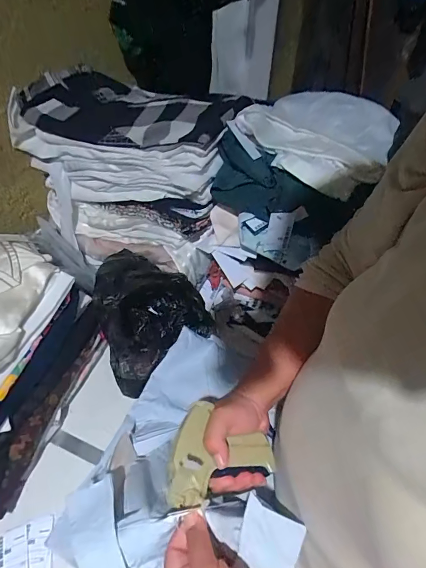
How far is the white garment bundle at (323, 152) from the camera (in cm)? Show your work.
Edges: (243, 109), (380, 177)
Real size ≈ 25.4 cm
Size in pixels = √((380 - 243)² + (177 - 109)²) = 153 px
Focal length ≈ 360 px
Distance = focal length · real size / size in pixels = 360 · 25.4 / 153 = 59.8 cm
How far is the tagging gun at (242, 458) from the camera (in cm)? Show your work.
Edges: (200, 399), (200, 507)
Real size ≈ 12.1 cm
Size in pixels = 507 - 399 = 108 px
Distance = focal length · real size / size in pixels = 360 · 12.1 / 108 = 40.3 cm
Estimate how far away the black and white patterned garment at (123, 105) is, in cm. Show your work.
Edges: (19, 95), (268, 104)
Real size ≈ 42.9 cm
Size in pixels = √((268 - 19)² + (104 - 95)²) = 249 px
Distance = focal length · real size / size in pixels = 360 · 42.9 / 249 = 62.0 cm
